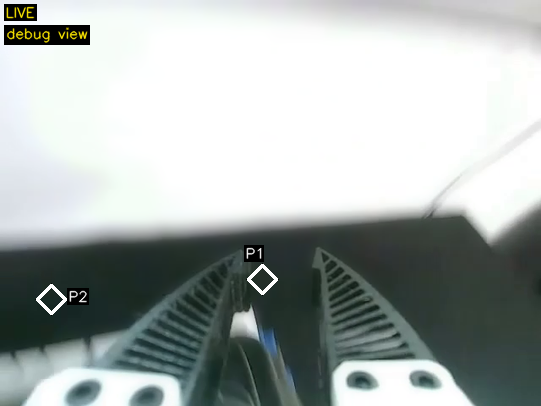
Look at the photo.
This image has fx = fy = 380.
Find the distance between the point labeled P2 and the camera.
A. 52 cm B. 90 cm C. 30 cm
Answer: C.
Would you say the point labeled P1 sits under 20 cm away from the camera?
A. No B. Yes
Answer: A.
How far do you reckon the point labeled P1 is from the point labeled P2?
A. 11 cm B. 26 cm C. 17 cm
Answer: C.
